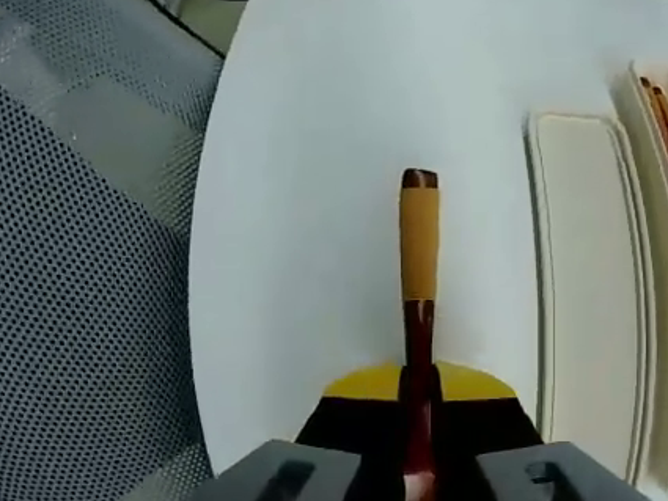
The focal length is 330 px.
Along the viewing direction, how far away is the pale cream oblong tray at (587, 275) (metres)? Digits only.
0.111
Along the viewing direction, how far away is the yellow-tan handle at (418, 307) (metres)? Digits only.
0.122
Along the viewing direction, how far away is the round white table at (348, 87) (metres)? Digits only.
0.161
